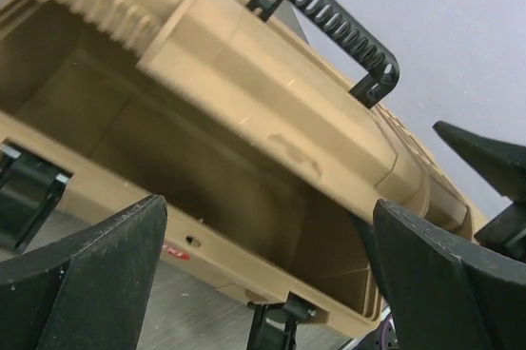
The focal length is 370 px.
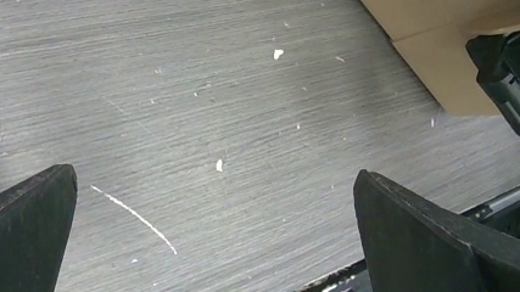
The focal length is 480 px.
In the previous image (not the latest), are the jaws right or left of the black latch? right
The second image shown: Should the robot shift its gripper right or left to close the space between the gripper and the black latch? right
